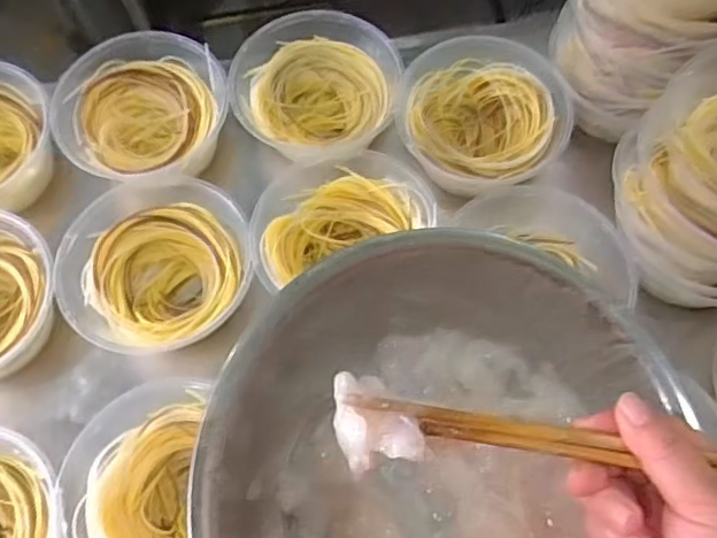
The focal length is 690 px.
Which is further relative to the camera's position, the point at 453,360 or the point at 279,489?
the point at 453,360

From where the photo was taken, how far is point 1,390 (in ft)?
2.152

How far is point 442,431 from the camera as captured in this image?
12.97 inches

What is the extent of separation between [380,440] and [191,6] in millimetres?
1840

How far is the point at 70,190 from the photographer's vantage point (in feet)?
2.437

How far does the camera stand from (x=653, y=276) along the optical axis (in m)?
0.590

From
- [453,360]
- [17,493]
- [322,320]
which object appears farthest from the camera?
[17,493]

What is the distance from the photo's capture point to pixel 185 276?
2.183 feet

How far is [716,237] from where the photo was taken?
51.0 centimetres

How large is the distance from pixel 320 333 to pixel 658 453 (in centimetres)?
18.7

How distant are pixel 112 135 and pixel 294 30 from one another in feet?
0.688

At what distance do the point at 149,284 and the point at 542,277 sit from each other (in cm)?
38.9

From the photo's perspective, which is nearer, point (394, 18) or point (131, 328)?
point (131, 328)

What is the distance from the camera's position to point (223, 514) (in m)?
0.347

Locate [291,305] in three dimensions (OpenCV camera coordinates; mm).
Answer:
(-34, 18, 351)

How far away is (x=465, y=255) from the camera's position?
39.7 cm

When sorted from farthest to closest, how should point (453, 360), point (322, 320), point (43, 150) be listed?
point (43, 150)
point (453, 360)
point (322, 320)

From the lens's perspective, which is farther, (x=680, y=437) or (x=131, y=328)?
(x=131, y=328)

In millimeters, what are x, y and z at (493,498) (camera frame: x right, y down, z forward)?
(83, 141, 423)

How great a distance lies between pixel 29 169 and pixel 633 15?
1.860 feet

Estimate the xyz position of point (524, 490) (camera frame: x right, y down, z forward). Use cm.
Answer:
(10.1, 13.4, 41.8)

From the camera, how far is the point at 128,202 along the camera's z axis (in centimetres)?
65.1

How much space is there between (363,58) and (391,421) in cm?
49.2
